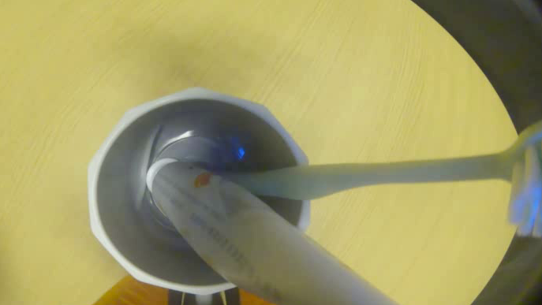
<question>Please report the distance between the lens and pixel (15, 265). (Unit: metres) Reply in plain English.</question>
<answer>Pixel (15, 265) sits 0.122 m from the camera.</answer>
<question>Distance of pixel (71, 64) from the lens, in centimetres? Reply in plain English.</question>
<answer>The z-distance from the camera to pixel (71, 64) is 16.0 cm.</answer>
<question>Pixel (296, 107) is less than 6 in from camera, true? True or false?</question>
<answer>false</answer>
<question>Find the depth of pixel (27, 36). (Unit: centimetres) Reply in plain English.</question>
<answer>From where the picture was taken, pixel (27, 36) is about 14.9 cm away.</answer>
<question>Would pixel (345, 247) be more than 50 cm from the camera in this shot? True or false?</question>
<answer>false</answer>
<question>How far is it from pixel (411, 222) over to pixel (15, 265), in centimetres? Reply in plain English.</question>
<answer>Pixel (411, 222) and pixel (15, 265) are 37.8 cm apart.</answer>
